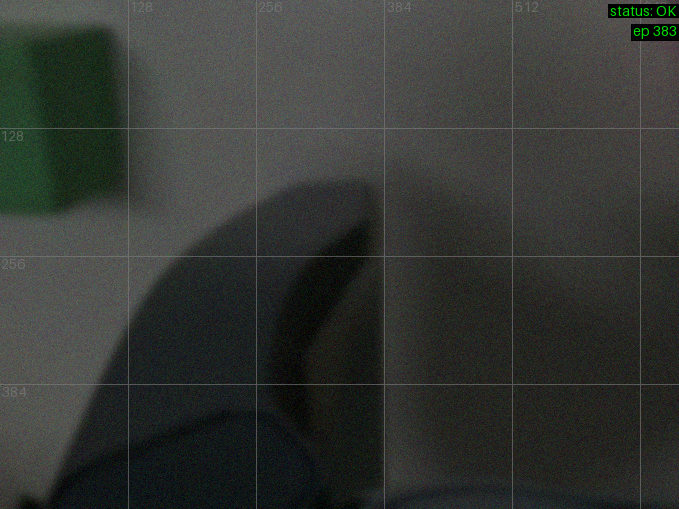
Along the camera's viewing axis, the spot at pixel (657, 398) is 210 mm out.
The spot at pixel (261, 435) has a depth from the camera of 73 mm.
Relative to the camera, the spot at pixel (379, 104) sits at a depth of 192 mm.
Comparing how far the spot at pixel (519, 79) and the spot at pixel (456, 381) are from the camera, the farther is the spot at pixel (456, 381).
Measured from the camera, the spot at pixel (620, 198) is 190 mm away.
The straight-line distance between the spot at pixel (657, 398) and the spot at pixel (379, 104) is 115 mm.
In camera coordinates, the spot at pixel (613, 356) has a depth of 208 mm.
